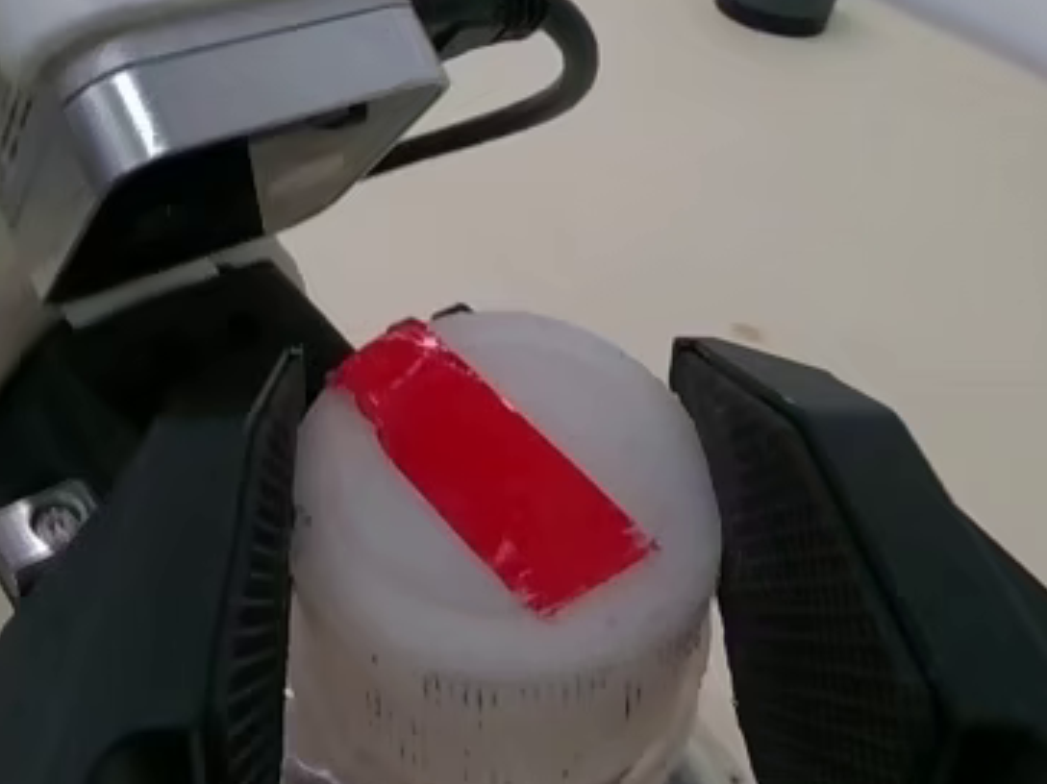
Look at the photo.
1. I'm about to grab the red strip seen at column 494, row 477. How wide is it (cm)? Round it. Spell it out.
One centimetre
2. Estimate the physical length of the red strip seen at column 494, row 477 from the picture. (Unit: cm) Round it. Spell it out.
Three centimetres
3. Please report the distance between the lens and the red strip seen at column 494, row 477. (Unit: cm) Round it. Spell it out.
Nine centimetres
